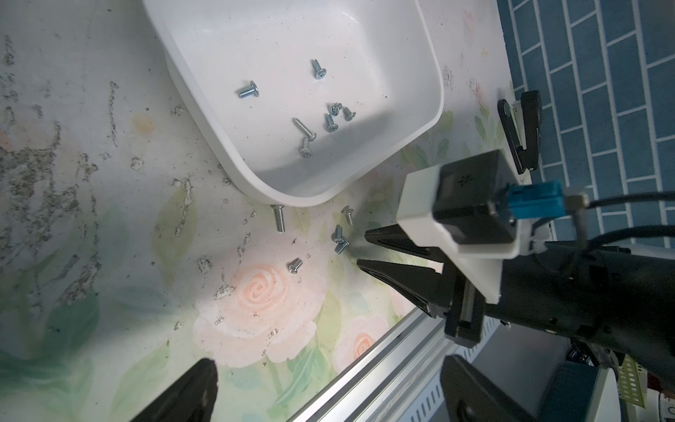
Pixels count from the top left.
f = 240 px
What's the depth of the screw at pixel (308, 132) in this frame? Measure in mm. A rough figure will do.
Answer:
about 229 mm
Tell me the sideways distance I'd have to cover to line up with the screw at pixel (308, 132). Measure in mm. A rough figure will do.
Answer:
22 mm to the left
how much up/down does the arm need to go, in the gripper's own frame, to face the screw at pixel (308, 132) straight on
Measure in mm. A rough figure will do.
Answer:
59 mm up
